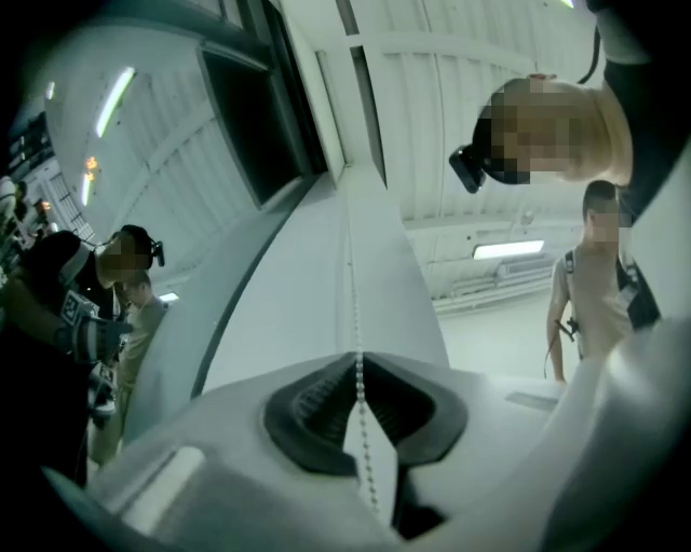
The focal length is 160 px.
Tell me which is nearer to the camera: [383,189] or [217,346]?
[217,346]

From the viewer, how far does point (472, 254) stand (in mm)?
1457

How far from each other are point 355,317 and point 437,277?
2233 mm

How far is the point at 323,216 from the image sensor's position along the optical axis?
467 mm

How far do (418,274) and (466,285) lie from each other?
8.102ft

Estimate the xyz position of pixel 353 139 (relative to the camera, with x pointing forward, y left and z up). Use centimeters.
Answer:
(83.8, -1.9, 85.5)

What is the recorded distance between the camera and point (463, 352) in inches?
73.90

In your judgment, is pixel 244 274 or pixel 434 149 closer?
pixel 244 274

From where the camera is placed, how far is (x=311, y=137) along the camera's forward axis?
77.1cm

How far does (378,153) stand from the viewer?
102.4cm

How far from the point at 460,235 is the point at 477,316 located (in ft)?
4.635

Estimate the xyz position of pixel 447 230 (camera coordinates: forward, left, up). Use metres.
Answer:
(1.416, -0.941, 0.451)

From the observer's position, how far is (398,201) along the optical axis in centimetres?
137.6

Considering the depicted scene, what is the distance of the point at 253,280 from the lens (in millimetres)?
321

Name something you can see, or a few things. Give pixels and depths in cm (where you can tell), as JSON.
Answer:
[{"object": "blind", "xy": [313, 268], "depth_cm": 30.9}, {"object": "bead chain", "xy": [355, 313]}]

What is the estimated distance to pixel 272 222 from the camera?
20.62 inches

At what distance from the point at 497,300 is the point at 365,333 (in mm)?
3002

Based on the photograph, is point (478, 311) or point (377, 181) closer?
point (377, 181)
